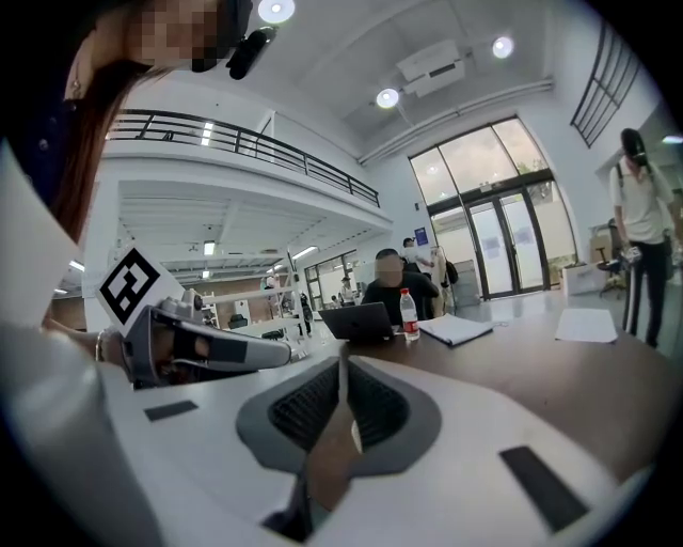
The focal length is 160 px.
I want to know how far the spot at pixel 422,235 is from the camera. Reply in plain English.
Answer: Approximately 3.69 meters.
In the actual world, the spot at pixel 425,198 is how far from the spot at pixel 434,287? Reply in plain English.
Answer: That's roughly 3.70 meters.
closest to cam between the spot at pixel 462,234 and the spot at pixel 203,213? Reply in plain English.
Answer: Pretty sure it's the spot at pixel 203,213.
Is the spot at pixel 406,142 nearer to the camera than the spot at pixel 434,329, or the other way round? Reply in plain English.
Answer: Pretty sure it's the spot at pixel 434,329.
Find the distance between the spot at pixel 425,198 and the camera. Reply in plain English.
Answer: 3.74 meters or so.
